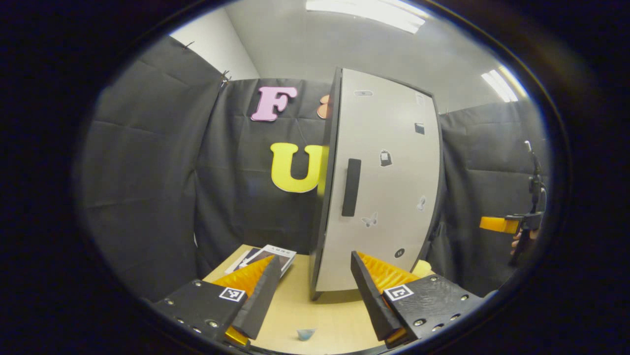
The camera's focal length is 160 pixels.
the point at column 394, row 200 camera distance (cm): 40.5
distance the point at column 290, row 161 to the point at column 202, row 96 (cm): 90.4
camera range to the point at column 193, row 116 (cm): 73.6
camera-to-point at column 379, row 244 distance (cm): 40.1
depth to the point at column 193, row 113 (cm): 73.4
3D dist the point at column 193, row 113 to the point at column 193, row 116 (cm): 3.0
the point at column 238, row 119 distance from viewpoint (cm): 96.8
